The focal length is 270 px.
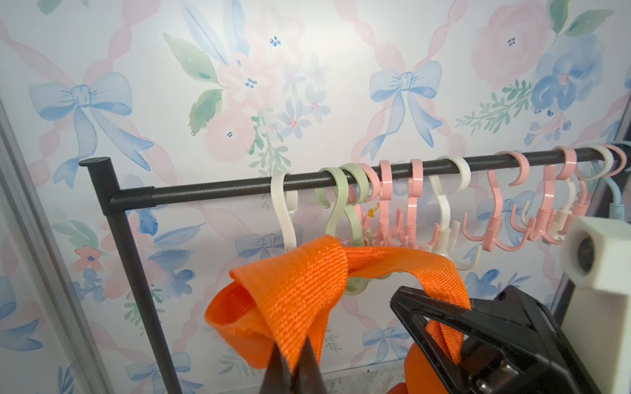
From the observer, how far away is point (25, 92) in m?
0.354

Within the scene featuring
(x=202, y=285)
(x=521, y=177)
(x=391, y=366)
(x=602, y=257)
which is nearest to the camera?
(x=602, y=257)

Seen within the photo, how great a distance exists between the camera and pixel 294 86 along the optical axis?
1.534 ft

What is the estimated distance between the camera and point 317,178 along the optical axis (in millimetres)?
276

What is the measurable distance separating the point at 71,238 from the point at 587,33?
1.030 metres

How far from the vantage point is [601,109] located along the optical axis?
62.7 cm

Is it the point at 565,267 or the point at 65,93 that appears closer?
the point at 565,267

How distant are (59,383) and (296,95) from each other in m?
0.665

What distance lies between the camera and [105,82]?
0.381 m

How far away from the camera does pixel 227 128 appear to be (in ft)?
1.504

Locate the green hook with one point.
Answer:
(351, 281)

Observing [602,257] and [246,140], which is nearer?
[602,257]

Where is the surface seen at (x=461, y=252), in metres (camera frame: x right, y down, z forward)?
(0.352, 0.126, 0.693)

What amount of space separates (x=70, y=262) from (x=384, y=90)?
65.6 centimetres

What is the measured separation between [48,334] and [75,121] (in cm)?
36.7

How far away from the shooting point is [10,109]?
13.96 inches

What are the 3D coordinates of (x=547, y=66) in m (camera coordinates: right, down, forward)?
(0.454, -0.242, 0.569)

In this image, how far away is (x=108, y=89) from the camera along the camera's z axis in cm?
38.4
